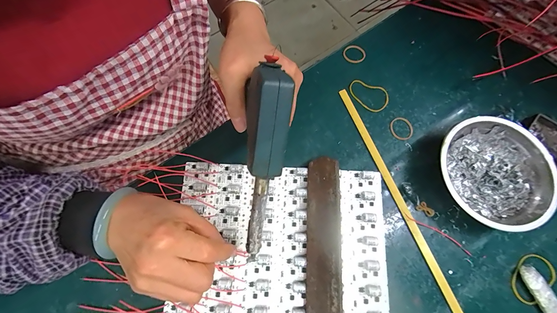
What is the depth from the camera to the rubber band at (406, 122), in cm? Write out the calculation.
Edges: (389, 128), (413, 128)
Real size parallel to the image plane ≈ 3.1 cm
Apparent size = 413 - 389 = 24 px
Focal length ≈ 250 px
Distance = focal length · real size / apparent size = 250 · 3.1 / 24 = 32.3 cm
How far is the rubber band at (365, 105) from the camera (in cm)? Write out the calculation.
Edges: (348, 89), (388, 102)
Real size parallel to the image plane ≈ 5.8 cm
Apparent size = √((388 - 348)² + (102 - 89)²) = 42 px
Distance = focal length · real size / apparent size = 250 · 5.8 / 42 = 34.5 cm
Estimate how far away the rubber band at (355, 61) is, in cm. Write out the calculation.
Edges: (342, 54), (366, 54)
Real size parallel to the image plane ≈ 3.4 cm
Apparent size = 366 - 342 = 24 px
Distance = focal length · real size / apparent size = 250 · 3.4 / 24 = 35.4 cm
